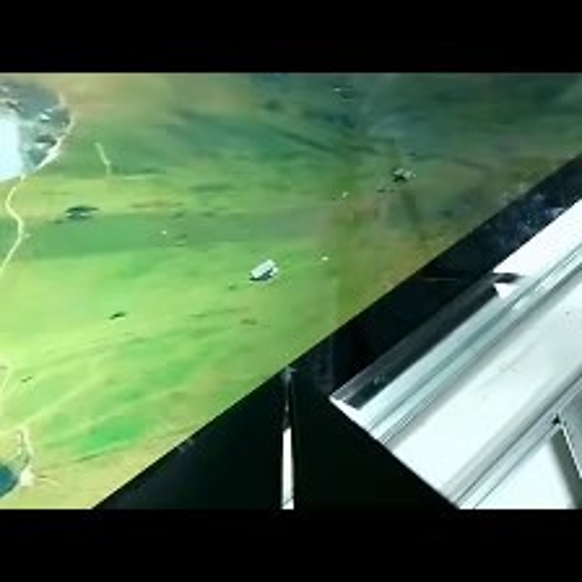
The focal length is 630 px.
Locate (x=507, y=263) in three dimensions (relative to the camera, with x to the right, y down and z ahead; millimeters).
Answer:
(217, -34, 572)

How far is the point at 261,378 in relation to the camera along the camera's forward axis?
1.400 ft

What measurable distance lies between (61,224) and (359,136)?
22.8 cm

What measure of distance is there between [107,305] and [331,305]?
0.168m

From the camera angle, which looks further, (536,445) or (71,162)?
(536,445)

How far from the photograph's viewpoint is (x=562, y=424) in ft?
1.916

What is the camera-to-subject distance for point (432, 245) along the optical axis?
20.19 inches

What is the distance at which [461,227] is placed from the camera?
0.528 meters

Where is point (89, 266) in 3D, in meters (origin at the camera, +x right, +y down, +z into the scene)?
(-0.107, -0.020, 0.367)

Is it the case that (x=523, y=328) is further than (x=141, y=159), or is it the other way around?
(x=523, y=328)

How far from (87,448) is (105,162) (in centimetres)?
17.1

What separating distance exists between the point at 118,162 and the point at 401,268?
238 millimetres

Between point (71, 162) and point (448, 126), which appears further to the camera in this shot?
point (448, 126)

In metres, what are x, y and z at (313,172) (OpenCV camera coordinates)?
(0.030, -0.092, 0.445)

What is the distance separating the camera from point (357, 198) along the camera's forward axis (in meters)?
0.467

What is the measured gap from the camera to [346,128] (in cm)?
45.7

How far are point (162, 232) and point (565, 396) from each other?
422mm

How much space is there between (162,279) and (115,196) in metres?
0.058

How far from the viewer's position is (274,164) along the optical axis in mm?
428

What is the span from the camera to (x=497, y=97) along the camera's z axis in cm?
53.2

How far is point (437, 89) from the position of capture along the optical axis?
498 millimetres
